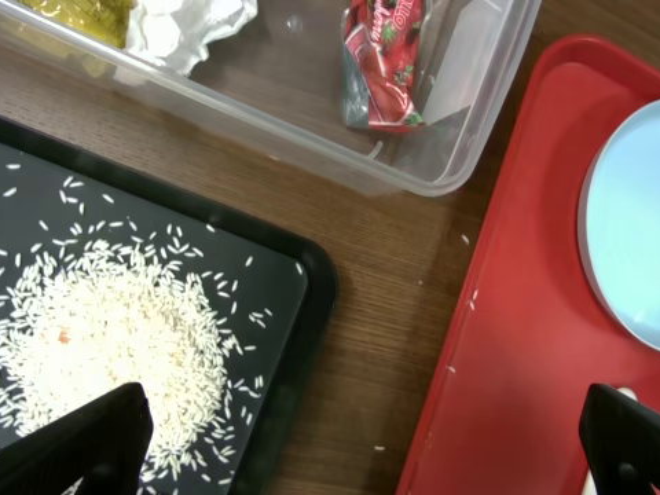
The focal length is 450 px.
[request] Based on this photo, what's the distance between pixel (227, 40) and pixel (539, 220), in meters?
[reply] The distance is about 0.228 meters.
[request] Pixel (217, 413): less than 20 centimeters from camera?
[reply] no
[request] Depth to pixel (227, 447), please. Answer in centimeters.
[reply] It's about 25.5 centimeters away.
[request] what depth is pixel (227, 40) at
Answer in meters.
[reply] It's roughly 0.261 meters from the lens.
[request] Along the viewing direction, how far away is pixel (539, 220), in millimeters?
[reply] Depth: 295 millimeters.
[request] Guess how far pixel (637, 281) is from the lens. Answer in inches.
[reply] That's 12.0 inches.
